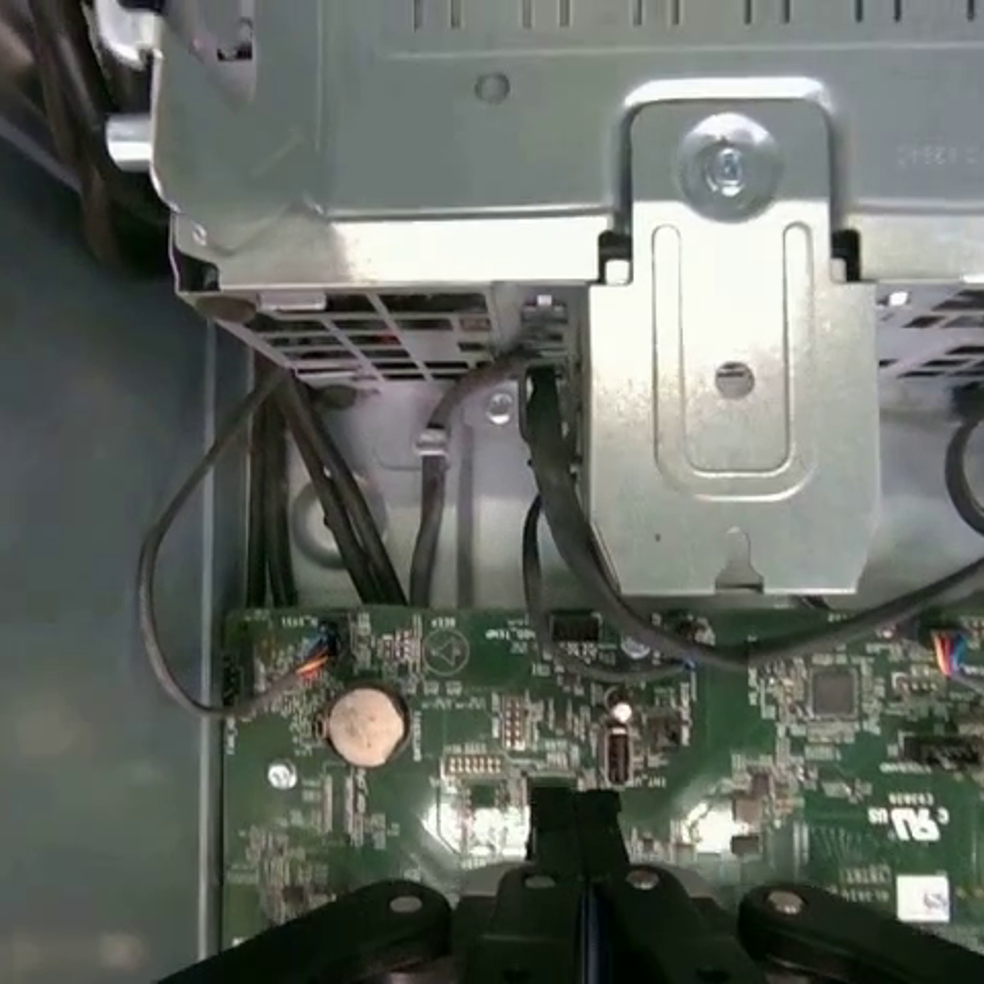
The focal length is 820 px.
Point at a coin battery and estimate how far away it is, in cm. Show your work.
Position in the image: (365, 722)
Endpoints: (330, 706), (400, 745)
Size in the image = sqrt((400 - 330)**2 + (745 - 706)**2) = 80 px
True size ~ 2.1 cm
Depth = focal length * true size / size in the image = 820 * 2.1 / 80 = 21.5 cm
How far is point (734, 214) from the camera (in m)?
0.137
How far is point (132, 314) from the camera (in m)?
0.177
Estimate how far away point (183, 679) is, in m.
0.199
